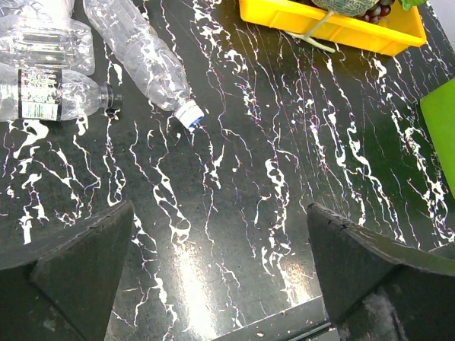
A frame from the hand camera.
Q: If the bottle seen at 154,68 were slid sideways to the nearer side edge of the photo, which edge would it reach, right or left?
A: left
Q: If someone wants to set a spoon beside the bottle seen at 154,68 on the same side as the gripper, which side, right or left, in the camera's view should they use?
A: right
